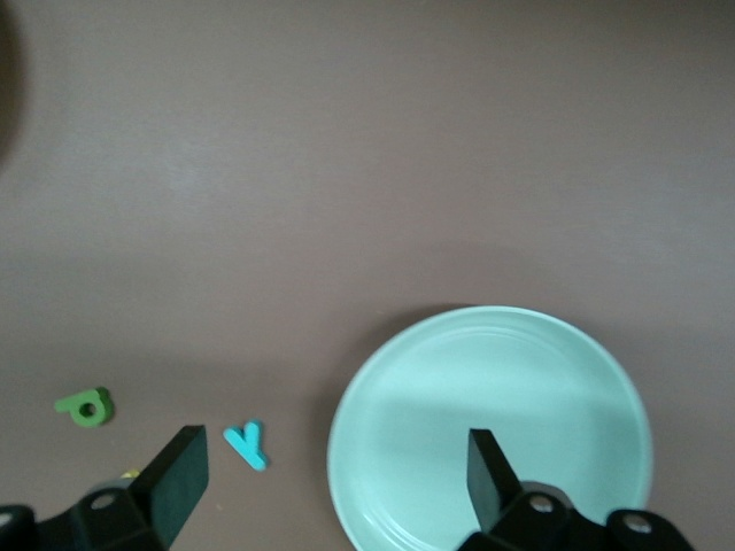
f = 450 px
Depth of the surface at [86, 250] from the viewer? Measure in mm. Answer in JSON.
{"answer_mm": 297}
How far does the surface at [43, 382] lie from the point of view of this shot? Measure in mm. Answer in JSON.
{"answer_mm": 304}
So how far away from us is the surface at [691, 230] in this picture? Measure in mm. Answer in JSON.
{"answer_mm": 288}
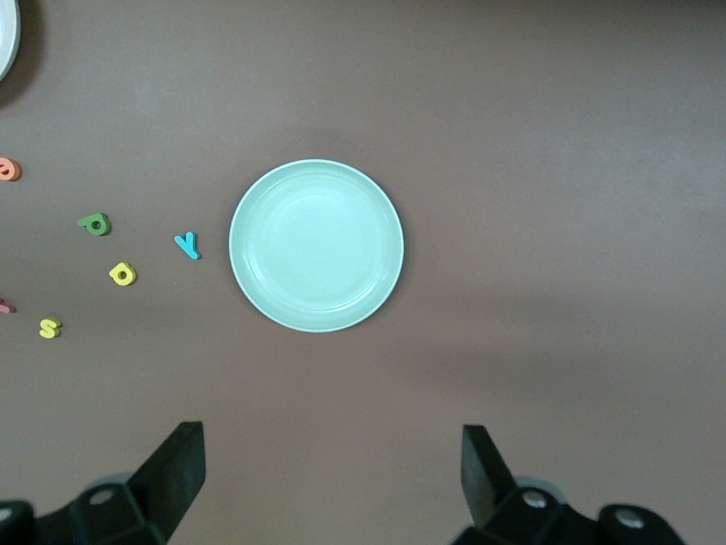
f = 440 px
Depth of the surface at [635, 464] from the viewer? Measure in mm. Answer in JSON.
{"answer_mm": 575}
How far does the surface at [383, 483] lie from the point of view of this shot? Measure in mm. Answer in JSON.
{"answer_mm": 588}
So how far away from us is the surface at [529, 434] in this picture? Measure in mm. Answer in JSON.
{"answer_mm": 569}
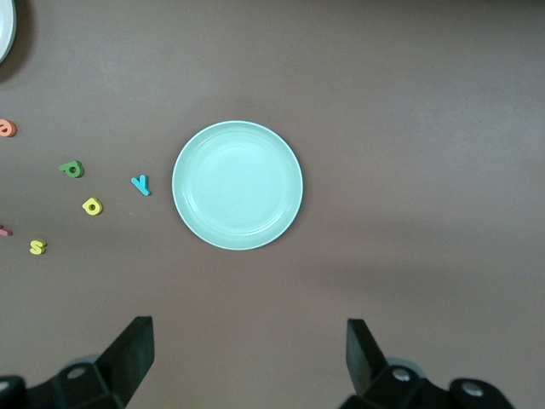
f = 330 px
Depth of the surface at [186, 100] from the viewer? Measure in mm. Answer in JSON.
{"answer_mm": 503}
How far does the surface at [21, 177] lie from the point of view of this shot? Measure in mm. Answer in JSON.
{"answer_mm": 530}
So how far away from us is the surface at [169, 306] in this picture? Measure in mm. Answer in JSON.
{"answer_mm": 571}
